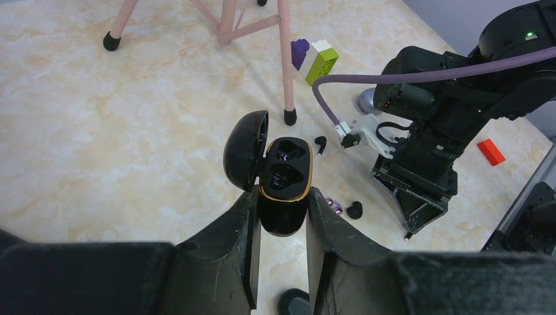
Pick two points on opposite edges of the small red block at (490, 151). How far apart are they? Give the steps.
Physical span ≈ 4.9 cm
Endpoints: (483, 141), (499, 163)
Apparent span = √((499 - 483)² + (163 - 141)²) = 27 px
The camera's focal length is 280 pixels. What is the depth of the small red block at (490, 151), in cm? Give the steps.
Distance from the camera = focal length × physical span / apparent span = 280 × 4.9 / 27 = 50.8 cm
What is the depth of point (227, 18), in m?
0.414
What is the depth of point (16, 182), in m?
0.309
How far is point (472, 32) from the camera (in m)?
0.685
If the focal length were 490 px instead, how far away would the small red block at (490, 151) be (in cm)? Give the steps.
Distance from the camera = focal length × physical span / apparent span = 490 × 4.9 / 27 = 88.9 cm
